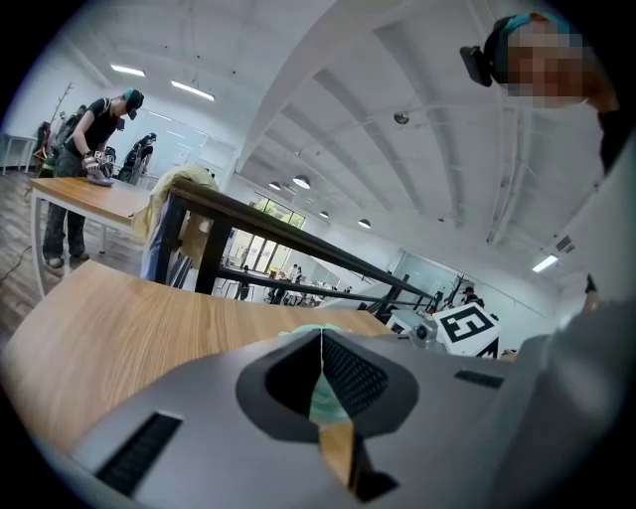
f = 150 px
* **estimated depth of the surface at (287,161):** 4.80 meters
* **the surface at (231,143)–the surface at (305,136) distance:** 2.07 meters
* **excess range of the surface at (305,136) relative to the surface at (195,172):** 3.01 meters
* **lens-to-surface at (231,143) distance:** 3.22 meters
